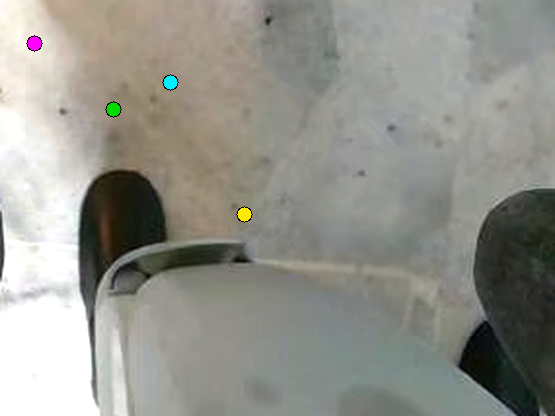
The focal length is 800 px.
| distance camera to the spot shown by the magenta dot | 60.5 cm |
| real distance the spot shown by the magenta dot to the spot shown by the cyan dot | 11.3 cm |
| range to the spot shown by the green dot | 62.0 cm |
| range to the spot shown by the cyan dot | 62.8 cm |
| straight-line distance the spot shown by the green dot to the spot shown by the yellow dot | 13.6 cm |
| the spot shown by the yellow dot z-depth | 64.6 cm |
